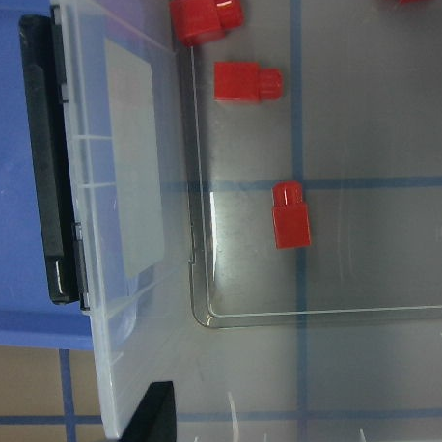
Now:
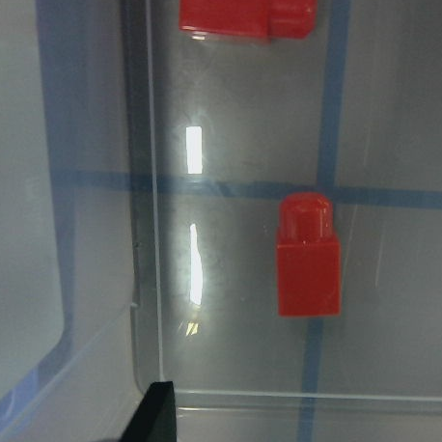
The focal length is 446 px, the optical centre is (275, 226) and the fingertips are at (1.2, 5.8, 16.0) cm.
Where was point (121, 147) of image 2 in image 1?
[182, 166]
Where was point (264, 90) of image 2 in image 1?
[259, 128]
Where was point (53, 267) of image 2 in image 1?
[160, 216]
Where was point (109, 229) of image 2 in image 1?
[178, 214]
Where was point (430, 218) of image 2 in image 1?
[361, 193]
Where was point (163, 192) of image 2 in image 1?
[206, 191]
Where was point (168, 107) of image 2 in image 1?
[207, 142]
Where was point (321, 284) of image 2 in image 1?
[298, 228]
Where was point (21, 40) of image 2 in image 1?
[145, 108]
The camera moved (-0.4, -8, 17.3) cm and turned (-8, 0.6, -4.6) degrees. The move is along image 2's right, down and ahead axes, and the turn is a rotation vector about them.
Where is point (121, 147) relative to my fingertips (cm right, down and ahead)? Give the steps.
Same point in image 1: (182, 166)
Lens distortion: small
With the camera's turn undone = (182, 166) rotated by (8, -0.6, 4.6) degrees = (182, 93)
Parallax in x = 182 − 121 = 61 px
Pixels from centre = 182 − 275 = -93 px
Depth = (focal length × move right − pixels from centre × move ahead) ÷ parallax = (446 × (-0.4) − (-93) × 17.3) ÷ 61 = (-178.4 − (-1608.9)) ÷ 61 = 1430.5 ÷ 61 = 23.5 cm
Right of the camera = (x − centre x) × depth ÷ focal length = (121 − 275) × 23.5 ÷ 446 = -8.1 cm
Down from the camera = (y − centre y) × depth ÷ focal length = (147 − 226) × 23.5 ÷ 446 = -4.2 cm
Offset = (right, down, depth) − fingertips = (-8.1, -4.2, 23.5) − (1.2, 5.8, 16.0) = (-9.3, -10.0, 7.5) cm
Between the fingers? no
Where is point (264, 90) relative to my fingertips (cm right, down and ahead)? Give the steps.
Same point in image 1: (259, 128)
Lens distortion: small
With the camera's turn undone = (259, 128) rotated by (8, -0.6, 4.6) degrees = (264, 59)
Parallax in y = 59 − 90 = -31 px
Pixels from centre = 59 − 226 = -167 px
Depth = (focal length × move down − pixels from centre × move ahead) ÷ parallax = (446 × (-8) − (-167) × 17.3) ÷ (-31) = (-3568 − (-2889.1)) ÷ (-31) = -678.9 ÷ (-31) = 21.9 cm
Right of the camera = (x − centre x) × depth ÷ focal length = (264 − 275) × 21.9 ÷ 446 = -0.5 cm
Down from the camera = (y − centre y) × depth ÷ focal length = (90 − 226) × 21.9 ÷ 446 = -6.7 cm
Offset = (right, down, depth) − fingertips = (-0.5, -6.7, 21.9) − (1.2, 5.8, 16.0) = (-1.7, -12.5, 5.9) cm
Between the fingers? no
